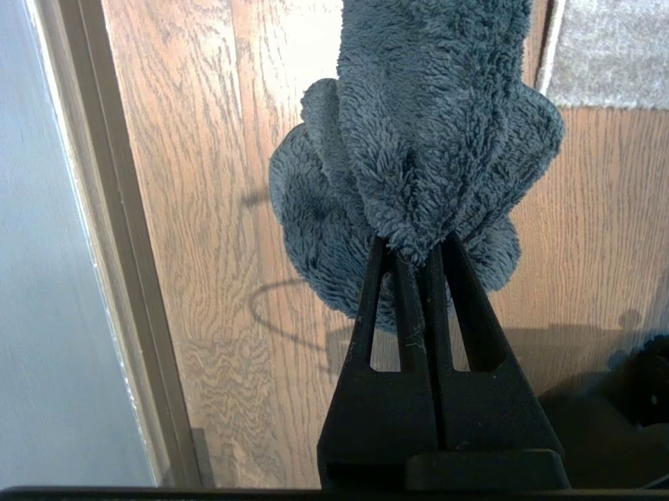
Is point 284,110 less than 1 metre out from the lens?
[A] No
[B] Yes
[B] Yes
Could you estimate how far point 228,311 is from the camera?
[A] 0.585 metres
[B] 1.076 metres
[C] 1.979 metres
[A] 0.585 metres
